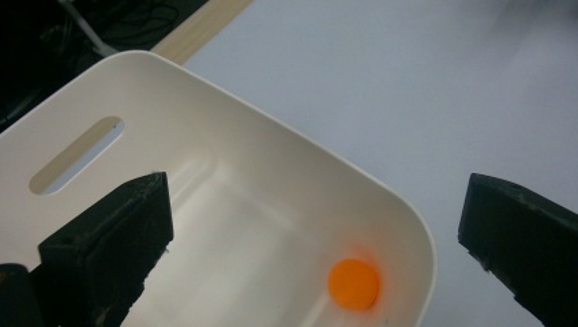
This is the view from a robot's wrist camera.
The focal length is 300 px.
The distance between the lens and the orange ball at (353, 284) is 24.5 centimeters.
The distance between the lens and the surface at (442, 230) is 27.9 centimeters.
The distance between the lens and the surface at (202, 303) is 27.0 centimeters.
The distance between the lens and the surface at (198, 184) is 32.6 centimeters.
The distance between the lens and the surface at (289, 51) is 41.3 centimeters.
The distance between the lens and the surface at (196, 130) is 29.6 centimeters.
